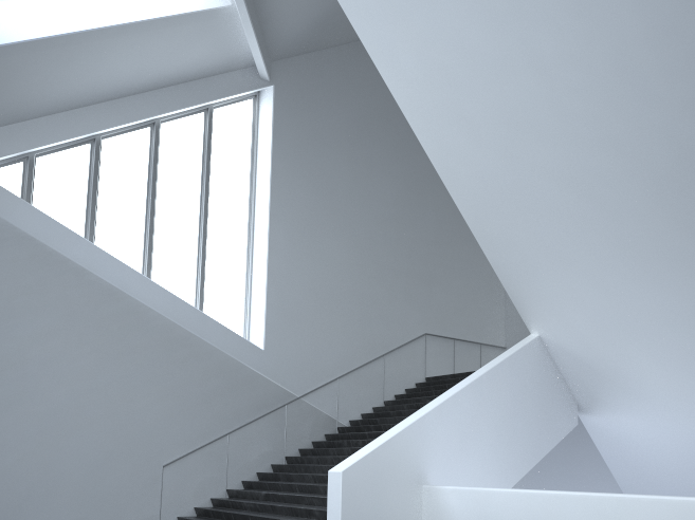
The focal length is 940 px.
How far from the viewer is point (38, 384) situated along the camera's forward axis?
16.0m

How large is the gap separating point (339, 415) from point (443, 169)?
8.19m

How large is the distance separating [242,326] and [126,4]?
699 cm

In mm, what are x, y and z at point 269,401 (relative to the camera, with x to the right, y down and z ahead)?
(-1633, 2949, 19476)

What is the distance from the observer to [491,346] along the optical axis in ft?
82.6

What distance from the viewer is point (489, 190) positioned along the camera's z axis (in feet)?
45.7

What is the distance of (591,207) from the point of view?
12275 millimetres

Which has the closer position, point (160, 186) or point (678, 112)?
point (678, 112)

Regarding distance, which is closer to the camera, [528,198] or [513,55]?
[513,55]

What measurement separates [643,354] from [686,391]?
84cm

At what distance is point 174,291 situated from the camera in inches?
746

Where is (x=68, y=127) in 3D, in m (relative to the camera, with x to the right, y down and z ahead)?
(-5.02, -2.38, 17.10)

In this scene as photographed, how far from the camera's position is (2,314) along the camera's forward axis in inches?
618

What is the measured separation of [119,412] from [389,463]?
6.56 metres

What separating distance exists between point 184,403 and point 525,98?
958 cm

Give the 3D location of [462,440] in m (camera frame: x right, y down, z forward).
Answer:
(1.74, 2.72, 13.99)

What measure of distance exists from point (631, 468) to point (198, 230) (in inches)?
391

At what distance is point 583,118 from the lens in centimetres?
1103

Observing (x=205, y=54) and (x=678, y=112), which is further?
(x=205, y=54)

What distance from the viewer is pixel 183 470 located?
1775 cm

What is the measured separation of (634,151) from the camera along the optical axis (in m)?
10.8

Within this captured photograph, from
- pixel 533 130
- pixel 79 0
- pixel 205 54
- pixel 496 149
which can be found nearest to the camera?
pixel 533 130

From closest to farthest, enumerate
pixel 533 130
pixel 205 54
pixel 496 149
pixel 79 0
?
pixel 533 130 < pixel 496 149 < pixel 79 0 < pixel 205 54
